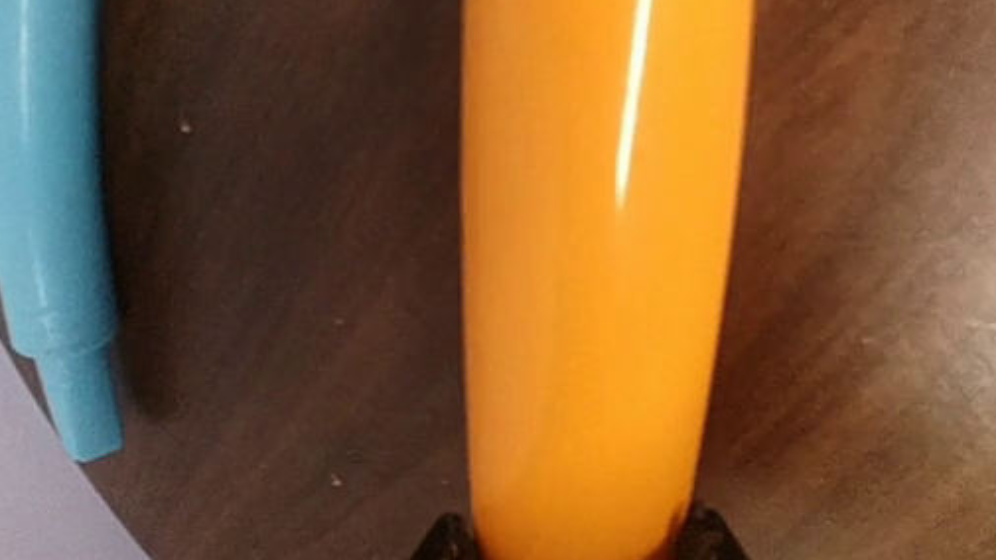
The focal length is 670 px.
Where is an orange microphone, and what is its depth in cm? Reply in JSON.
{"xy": [614, 162], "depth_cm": 6.7}
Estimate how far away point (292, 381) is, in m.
0.133
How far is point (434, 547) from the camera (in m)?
0.080
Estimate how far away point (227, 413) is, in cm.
14.3
